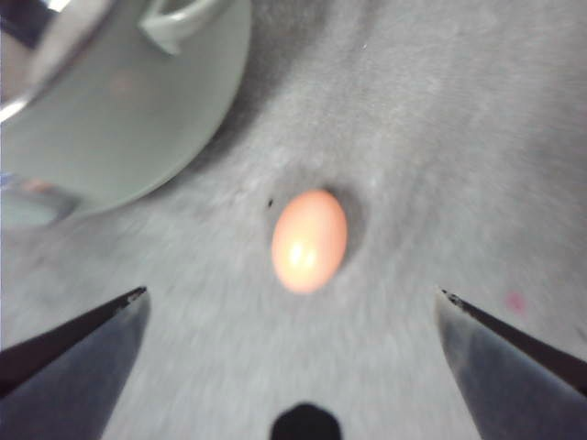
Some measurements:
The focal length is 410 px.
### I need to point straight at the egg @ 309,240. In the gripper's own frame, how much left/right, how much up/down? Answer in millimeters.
Right 4 mm / down 22 mm.

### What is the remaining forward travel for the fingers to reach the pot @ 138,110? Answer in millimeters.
About 105 mm.

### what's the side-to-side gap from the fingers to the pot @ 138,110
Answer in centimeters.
Left 8.0 cm.

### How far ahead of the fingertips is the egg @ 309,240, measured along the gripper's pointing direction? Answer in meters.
About 0.106 m.

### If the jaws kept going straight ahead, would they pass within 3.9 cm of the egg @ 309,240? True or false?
True.

